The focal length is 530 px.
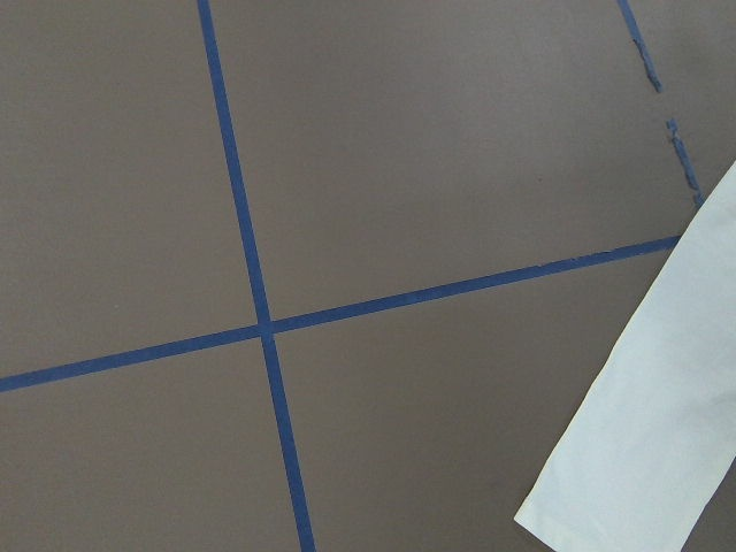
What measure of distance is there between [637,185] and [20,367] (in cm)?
52.7

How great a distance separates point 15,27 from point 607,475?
61.1cm

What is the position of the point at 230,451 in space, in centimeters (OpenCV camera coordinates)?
(-10.1, 12.7, 39.3)

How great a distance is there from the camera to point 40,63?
1.462 feet

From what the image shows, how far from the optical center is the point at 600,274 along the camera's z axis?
45.7 cm

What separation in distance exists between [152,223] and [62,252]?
2.75 inches

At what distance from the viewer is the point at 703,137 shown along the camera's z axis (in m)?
0.501

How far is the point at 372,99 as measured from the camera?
472 millimetres

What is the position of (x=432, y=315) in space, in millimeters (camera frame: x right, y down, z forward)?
(52, 30, 433)

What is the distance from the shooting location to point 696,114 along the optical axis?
19.95 inches

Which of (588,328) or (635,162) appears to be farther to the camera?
(635,162)

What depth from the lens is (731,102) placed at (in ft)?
1.688

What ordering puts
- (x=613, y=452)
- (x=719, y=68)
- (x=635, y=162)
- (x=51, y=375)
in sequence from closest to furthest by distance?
1. (x=51, y=375)
2. (x=613, y=452)
3. (x=635, y=162)
4. (x=719, y=68)

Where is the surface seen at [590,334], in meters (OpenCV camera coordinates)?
(0.184, 0.046, 0.444)

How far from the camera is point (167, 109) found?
0.449 m

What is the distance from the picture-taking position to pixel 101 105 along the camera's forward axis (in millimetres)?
443

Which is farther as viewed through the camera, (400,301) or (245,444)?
(400,301)

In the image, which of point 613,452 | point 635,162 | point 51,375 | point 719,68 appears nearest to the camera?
point 51,375

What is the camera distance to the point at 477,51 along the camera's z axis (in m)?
0.496

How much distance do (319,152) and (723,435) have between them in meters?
0.407

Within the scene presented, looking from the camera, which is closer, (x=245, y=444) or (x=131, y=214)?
(x=245, y=444)

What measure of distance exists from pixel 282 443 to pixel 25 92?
354 mm

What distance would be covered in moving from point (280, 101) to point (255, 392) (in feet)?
0.807
